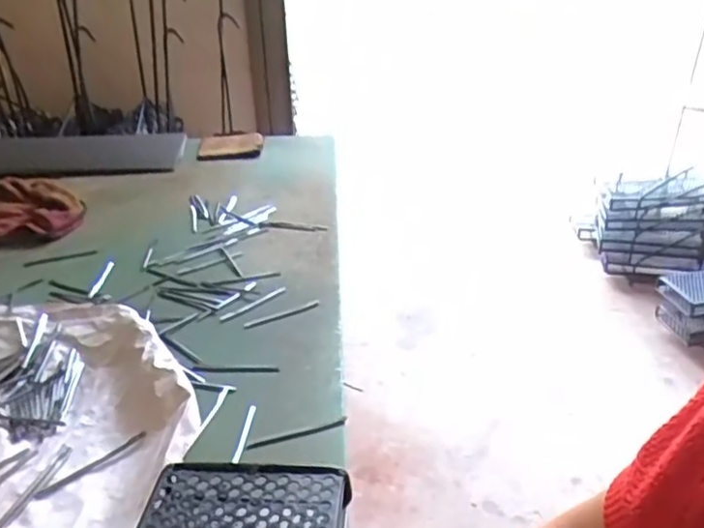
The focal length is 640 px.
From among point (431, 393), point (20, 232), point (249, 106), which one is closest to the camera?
point (20, 232)

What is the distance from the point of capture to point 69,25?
181.6 centimetres

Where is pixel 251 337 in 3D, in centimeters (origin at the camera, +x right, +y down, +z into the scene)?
(-12.6, 9.4, 81.9)

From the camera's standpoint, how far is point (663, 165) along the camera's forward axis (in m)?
2.593

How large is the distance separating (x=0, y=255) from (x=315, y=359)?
55.6 cm

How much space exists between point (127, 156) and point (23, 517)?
3.123 feet

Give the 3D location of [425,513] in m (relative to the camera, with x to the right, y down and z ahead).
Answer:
(0.157, 0.529, 1.356)

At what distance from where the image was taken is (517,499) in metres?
1.346

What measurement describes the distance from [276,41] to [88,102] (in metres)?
0.698

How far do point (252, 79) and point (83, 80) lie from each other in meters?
0.552

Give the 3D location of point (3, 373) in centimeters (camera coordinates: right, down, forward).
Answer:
(-39.4, 12.5, 75.0)

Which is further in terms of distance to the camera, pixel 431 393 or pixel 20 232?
pixel 431 393

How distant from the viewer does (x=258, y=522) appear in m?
0.469

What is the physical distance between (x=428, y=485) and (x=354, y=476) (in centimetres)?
16.5

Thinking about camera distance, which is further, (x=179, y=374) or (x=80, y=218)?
(x=80, y=218)

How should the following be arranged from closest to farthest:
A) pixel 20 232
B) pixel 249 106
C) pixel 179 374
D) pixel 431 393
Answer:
pixel 179 374, pixel 20 232, pixel 431 393, pixel 249 106

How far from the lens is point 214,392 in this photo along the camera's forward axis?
28.50 inches

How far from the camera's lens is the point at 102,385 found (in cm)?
71.8

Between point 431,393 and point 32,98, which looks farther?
point 32,98

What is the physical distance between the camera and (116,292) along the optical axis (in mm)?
938

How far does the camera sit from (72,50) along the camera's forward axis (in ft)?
6.118

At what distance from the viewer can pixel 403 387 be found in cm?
167.5

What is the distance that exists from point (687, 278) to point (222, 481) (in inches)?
71.74
